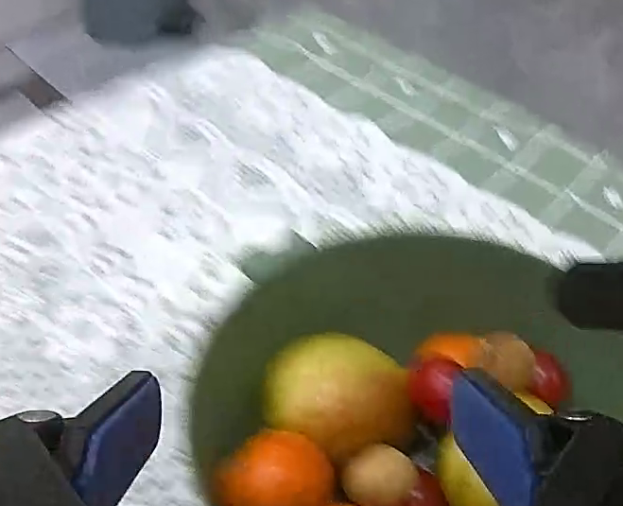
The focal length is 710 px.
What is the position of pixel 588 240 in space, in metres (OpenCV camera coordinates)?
(0.185, -0.007, 0.447)

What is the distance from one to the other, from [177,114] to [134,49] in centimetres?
102.2

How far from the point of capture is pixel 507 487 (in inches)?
4.38

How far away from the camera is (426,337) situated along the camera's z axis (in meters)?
0.345

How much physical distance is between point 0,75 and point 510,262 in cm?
134.2

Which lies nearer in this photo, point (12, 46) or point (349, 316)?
point (349, 316)

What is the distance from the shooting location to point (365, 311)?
33.2cm

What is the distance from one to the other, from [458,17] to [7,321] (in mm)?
1515

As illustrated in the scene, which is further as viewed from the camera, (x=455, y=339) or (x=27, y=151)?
(x=27, y=151)

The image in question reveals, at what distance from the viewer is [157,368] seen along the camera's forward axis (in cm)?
35.8

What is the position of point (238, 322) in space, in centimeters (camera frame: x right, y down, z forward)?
(-3.0, 2.8, 28.8)

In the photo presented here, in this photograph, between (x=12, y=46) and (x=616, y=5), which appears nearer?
(x=12, y=46)

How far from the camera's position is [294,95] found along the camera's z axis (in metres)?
0.558

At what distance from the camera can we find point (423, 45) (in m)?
1.531

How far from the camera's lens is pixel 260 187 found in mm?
470

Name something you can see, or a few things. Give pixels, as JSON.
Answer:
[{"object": "yellow-green pear", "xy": [467, 482]}]

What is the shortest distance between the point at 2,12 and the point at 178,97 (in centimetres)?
112.2

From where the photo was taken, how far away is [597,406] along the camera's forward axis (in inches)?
11.87
